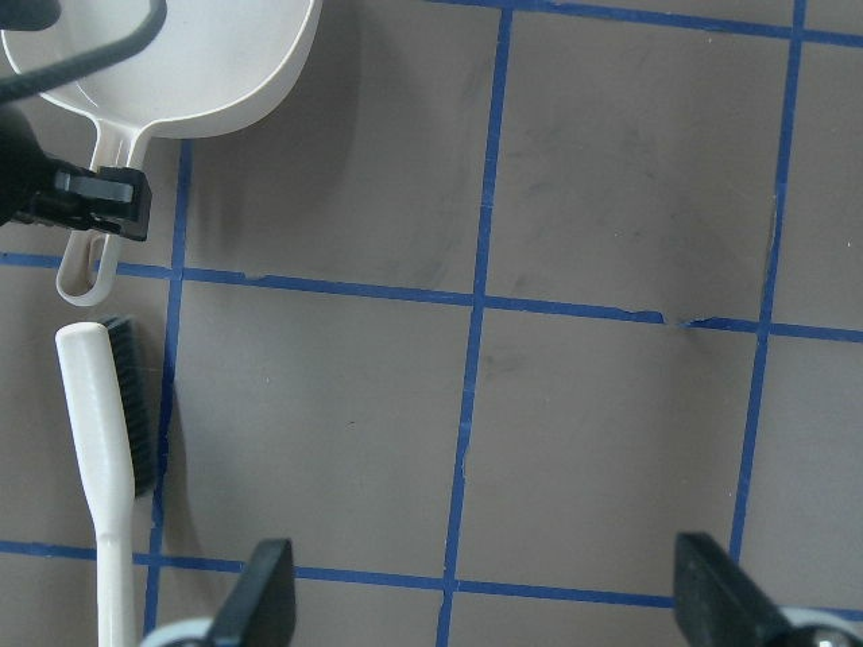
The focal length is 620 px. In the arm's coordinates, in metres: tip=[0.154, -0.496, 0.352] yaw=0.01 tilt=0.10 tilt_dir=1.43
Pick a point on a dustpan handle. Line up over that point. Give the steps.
Dustpan handle: at (122, 147)
Spot straight below the gripper: (444, 395)
Error right in the image ≈ -0.227 m
Error up in the image ≈ 0.185 m
Image right, in the arm's axes = (cos(yaw), sin(yaw)) = (cos(0.01), sin(0.01)) = (1.000, 0.010)
Image up, in the arm's axes = (-sin(yaw), cos(yaw)) = (-0.010, 1.000)
Move = error right × image right + error up × image up = -0.227 × (1.000, 0.010) + 0.185 × (-0.010, 1.000) = (-0.229, 0.183) m
Target = tip + move = (0.154, -0.496) + (-0.229, 0.183) = (-0.075, -0.313) m
Distance to move = √((-0.229)² + 0.183²) = 0.293 m
Lined up already (within 0.02 m)? 0.293 ≥ 0.02, so no
